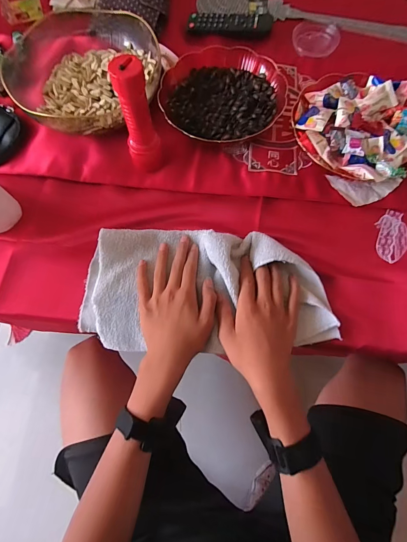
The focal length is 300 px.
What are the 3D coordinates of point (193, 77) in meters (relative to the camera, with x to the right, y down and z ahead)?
(-0.016, -0.326, 0.503)

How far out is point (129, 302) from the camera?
411mm

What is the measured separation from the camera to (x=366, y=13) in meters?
0.581

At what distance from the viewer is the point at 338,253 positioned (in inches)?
16.95

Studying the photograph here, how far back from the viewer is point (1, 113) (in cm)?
49.5

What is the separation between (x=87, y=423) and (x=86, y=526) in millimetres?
234

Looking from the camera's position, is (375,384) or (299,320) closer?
(299,320)

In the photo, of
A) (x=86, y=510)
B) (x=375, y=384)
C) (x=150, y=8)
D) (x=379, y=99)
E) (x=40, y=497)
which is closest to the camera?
(x=86, y=510)

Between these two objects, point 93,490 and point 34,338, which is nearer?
point 93,490

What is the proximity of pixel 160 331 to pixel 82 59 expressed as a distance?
495 mm

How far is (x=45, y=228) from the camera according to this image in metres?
0.451

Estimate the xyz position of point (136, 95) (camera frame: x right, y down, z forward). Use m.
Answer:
(-0.083, -0.216, 0.367)

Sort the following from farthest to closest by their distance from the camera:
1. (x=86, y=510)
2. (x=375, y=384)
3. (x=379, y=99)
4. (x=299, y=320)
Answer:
(x=375, y=384)
(x=379, y=99)
(x=299, y=320)
(x=86, y=510)

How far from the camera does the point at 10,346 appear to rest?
802 mm

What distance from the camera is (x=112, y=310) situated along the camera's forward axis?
0.407m

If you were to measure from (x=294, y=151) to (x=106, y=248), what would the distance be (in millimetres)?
333

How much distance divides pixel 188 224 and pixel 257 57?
0.987 feet

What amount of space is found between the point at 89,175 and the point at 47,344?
0.553m

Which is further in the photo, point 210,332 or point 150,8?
point 150,8

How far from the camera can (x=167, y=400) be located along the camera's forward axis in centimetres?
35.1

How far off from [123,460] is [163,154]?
1.409 feet

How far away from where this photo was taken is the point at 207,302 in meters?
0.385

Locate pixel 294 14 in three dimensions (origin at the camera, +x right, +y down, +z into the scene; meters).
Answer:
(0.176, -0.495, 0.576)
